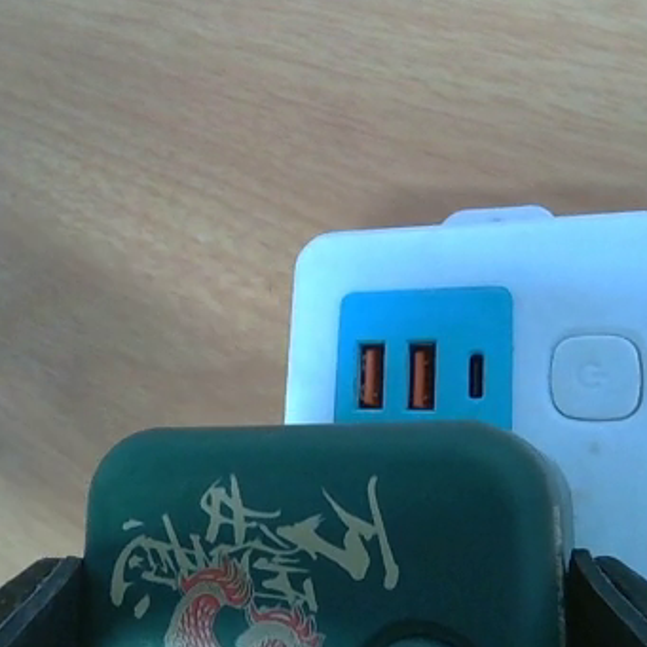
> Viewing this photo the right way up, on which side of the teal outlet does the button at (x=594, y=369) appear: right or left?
Right.
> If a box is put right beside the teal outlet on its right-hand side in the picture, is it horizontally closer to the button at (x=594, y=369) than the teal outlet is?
Yes.
